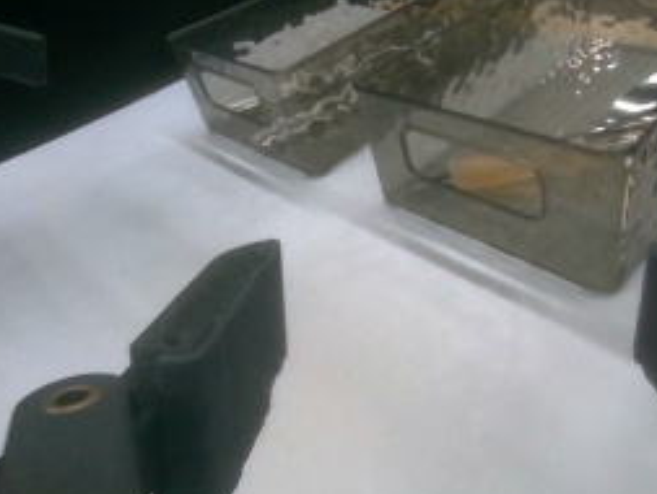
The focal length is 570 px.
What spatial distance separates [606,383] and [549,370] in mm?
23

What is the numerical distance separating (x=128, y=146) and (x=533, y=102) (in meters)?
0.323

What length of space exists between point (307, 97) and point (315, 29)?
191mm

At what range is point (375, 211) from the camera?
335 mm

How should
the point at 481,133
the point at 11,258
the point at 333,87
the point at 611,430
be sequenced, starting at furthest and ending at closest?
the point at 11,258 → the point at 333,87 → the point at 481,133 → the point at 611,430

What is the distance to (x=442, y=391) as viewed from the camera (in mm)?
229

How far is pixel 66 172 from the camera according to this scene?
47.6cm

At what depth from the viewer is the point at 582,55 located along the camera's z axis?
41.9cm

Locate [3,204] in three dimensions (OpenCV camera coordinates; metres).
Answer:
(-0.240, -0.032, 0.460)

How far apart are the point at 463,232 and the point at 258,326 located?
0.227 metres

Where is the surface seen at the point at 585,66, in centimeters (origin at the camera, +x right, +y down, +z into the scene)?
(19.5, -13.8, 40.3)

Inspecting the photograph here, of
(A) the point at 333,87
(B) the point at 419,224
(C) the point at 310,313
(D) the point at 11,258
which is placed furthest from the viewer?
(D) the point at 11,258

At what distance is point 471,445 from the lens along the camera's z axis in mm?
207

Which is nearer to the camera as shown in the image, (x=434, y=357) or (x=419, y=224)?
(x=434, y=357)

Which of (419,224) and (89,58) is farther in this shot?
(89,58)

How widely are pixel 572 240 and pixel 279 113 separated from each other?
202 millimetres

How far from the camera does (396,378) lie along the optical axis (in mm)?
240

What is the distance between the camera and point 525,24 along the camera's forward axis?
37.1 cm

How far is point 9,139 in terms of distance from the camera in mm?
594

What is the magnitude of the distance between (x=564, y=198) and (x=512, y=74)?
191 mm

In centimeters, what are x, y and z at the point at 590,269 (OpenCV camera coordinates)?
(11.6, 1.0, 23.7)

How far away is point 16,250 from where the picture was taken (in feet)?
1.327

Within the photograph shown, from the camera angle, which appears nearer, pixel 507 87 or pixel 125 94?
pixel 507 87
